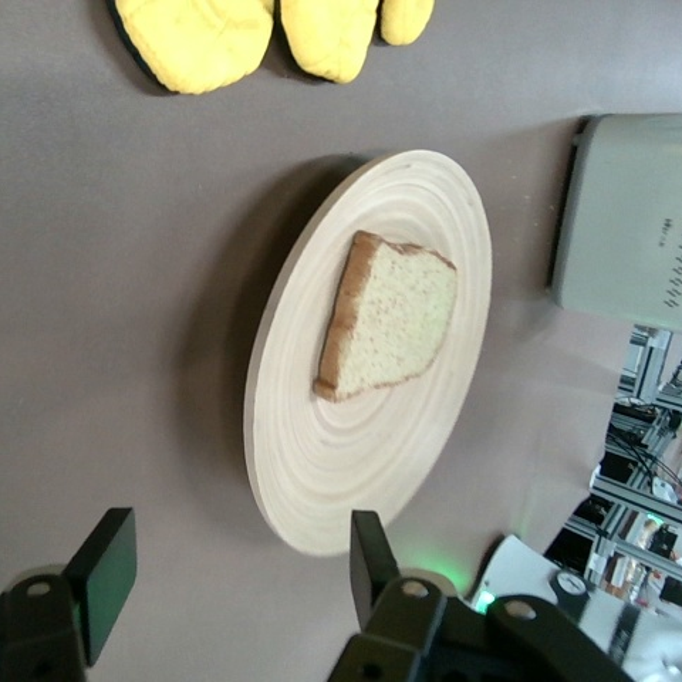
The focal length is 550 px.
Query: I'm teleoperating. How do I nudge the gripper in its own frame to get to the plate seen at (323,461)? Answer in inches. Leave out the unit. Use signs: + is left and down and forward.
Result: (-1.8, 1.7, 9.6)
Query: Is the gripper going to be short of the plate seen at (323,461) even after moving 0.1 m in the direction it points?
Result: Yes
